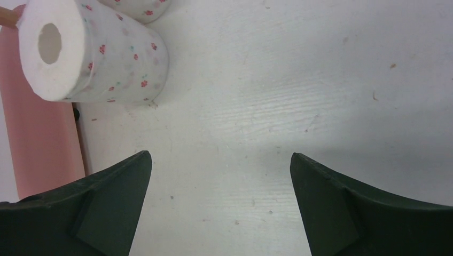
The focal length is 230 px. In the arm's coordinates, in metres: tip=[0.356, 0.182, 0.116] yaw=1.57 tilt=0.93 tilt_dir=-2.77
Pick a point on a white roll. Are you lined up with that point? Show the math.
White roll: pixel (95, 57)
Where the gripper would land if lowered straight down: (266, 142)
Gap right in the image ≈ -0.132 m
Gap up in the image ≈ 0.081 m
Image right, in the arm's axes = (cos(yaw), sin(yaw)) = (cos(1.57), sin(1.57)) = (0.001, 1.000)
Image up, in the arm's axes = (-sin(yaw), cos(yaw)) = (-1.000, 0.001)
Move = gap right · image right + gap up · image up = -0.132 · (0.001, 1.000) + 0.081 · (-1.000, 0.001) = (-0.081, -0.132) m
Goal = tip + move = (0.356, 0.182) + (-0.081, -0.132) = (0.275, 0.050) m
Distance to move = √((-0.081)² + (-0.132)²) = 0.155 m
Lined up (within 0.02 m)? 0.155 ≥ 0.02, so no
